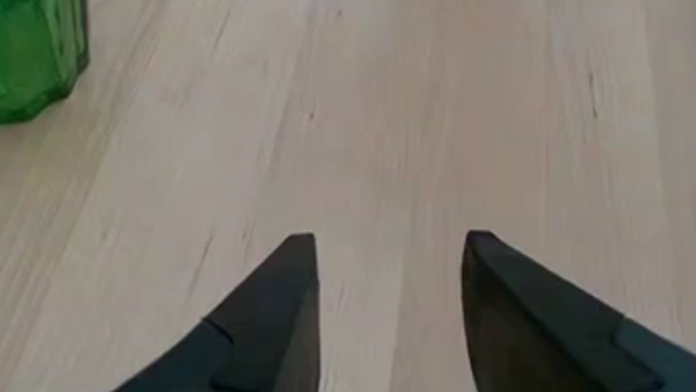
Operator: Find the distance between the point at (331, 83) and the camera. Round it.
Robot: about 23 centimetres
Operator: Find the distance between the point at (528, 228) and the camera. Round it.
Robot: about 22 centimetres
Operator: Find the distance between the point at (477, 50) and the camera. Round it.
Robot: about 25 centimetres
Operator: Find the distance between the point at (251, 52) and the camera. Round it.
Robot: about 22 centimetres
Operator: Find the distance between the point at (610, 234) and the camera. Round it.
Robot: about 23 centimetres
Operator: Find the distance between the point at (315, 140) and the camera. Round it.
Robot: about 21 centimetres
